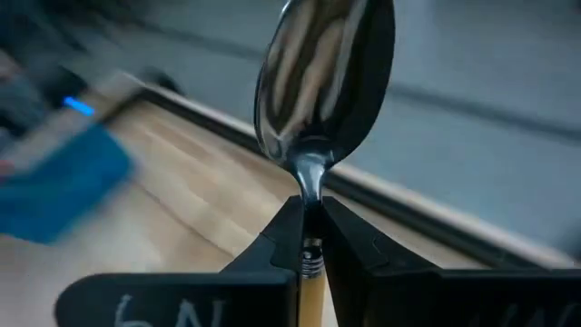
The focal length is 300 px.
What distance is the silver bowl at (324,74) from the camera at (centimetres)?

Approx. 11 centimeters

Let me check the distance from the silver bowl at (324,74) to the point at (261,46). Measure in centimetres.

Approx. 241 centimeters

How far does the camera sit from the point at (468,17) (centimetres)?

Approx. 188 centimeters

